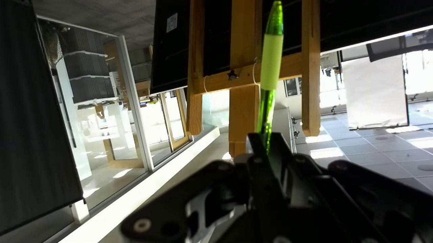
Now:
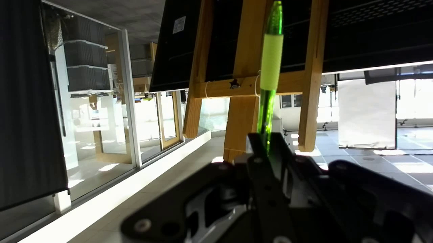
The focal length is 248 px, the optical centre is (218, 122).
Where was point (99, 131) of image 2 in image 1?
[109, 139]
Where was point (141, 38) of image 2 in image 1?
[139, 43]
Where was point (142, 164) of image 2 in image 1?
[154, 167]
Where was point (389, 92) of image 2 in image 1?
[395, 67]
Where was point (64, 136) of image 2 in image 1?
[74, 148]
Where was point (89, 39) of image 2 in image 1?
[88, 50]
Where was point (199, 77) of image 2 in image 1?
[196, 73]
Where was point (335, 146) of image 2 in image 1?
[345, 129]
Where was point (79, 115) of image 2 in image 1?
[88, 125]
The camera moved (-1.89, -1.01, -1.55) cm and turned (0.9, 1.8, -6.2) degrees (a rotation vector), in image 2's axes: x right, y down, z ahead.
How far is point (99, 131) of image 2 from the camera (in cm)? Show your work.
Same point in image 1: (109, 139)
Lens distortion: small
With the camera's turn undone = (109, 139) rotated by (-0.9, -1.8, 6.2) degrees = (98, 131)
Shift in x = 98 - 99 = -1 px, too small to triangulate
Depth ≈ 386.0 cm
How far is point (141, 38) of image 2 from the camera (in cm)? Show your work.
Same point in image 1: (139, 43)
Lens distortion: small
With the camera's turn undone = (139, 43) rotated by (-0.9, -1.8, 6.2) degrees = (140, 38)
Shift in x = 140 - 141 = -1 px, too small to triangulate
Depth ≈ 439.7 cm
